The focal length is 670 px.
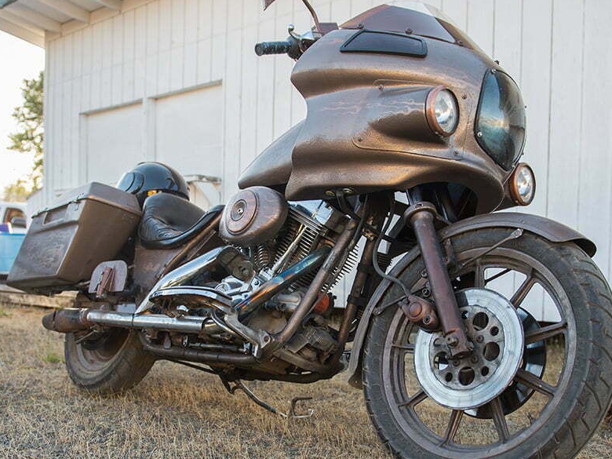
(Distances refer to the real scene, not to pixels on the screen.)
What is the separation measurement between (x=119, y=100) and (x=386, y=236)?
7.50m

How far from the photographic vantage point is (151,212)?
142 inches

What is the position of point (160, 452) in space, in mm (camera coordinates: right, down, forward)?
(-540, 828, 2486)

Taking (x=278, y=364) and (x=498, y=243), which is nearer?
(x=498, y=243)

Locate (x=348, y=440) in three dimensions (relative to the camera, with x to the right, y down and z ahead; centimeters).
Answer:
(18, 87, 272)

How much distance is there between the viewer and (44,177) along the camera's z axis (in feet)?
34.5

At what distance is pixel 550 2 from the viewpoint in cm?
518

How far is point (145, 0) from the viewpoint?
8.92 meters

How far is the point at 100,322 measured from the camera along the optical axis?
10.7 feet

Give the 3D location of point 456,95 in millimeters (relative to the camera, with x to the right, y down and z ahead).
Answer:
(494, -440, 2183)

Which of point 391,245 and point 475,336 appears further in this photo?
point 391,245

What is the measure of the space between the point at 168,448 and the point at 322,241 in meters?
0.98

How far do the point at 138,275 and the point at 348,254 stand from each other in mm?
1430

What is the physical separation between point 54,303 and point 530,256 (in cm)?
730

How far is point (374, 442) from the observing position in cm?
270

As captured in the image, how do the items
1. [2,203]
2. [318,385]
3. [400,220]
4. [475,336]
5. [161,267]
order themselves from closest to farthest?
[475,336] < [400,220] < [161,267] < [318,385] < [2,203]

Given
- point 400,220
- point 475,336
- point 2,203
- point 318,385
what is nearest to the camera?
point 475,336

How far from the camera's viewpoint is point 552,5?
5170mm

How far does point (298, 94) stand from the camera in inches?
271

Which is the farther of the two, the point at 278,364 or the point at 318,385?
the point at 318,385

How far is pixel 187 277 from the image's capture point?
9.33 ft

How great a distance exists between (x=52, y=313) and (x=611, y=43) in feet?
13.8

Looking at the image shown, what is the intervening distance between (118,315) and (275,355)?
1.01 metres
